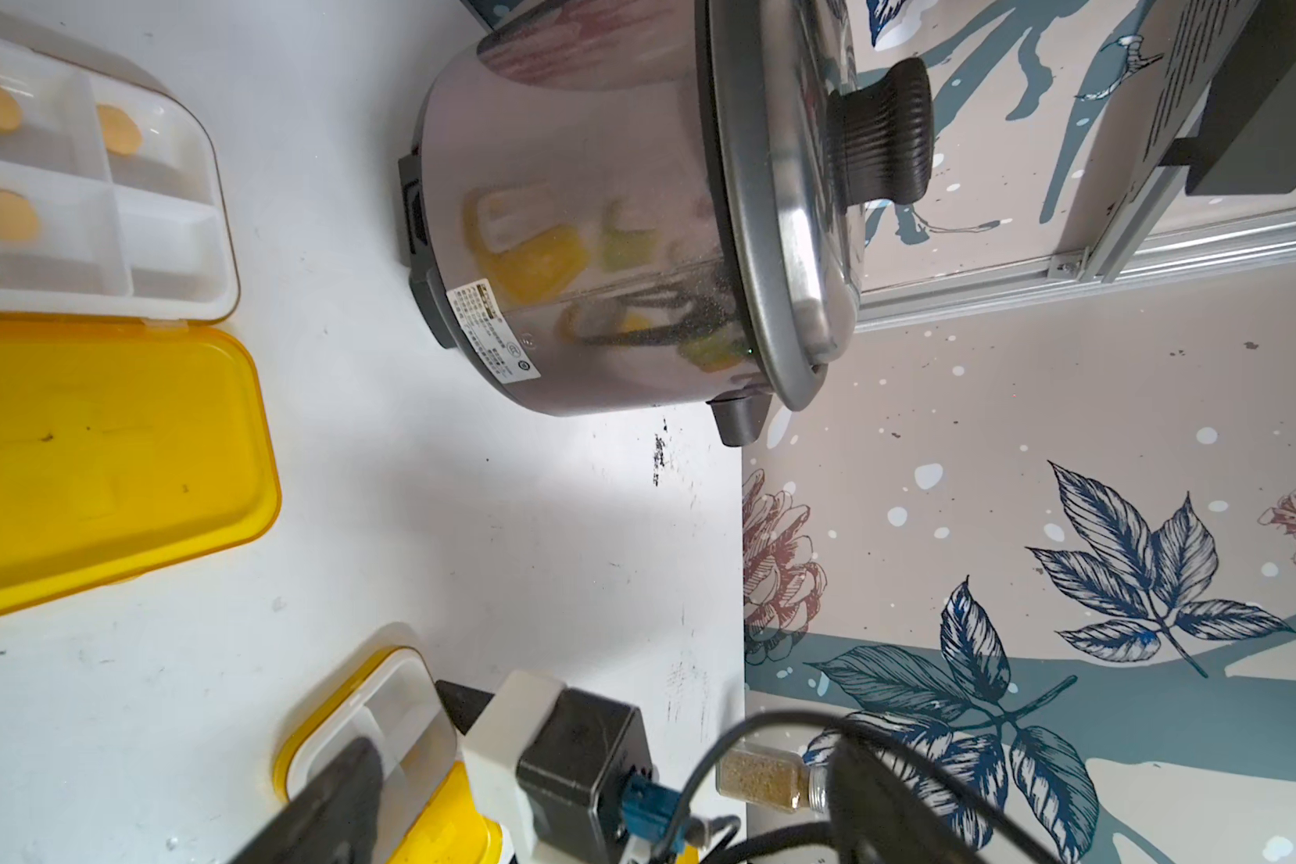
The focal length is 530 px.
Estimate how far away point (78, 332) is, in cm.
15.6
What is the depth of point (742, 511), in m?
0.811
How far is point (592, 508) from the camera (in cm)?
40.7
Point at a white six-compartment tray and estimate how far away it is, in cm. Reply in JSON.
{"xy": [131, 252], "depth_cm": 15.9}
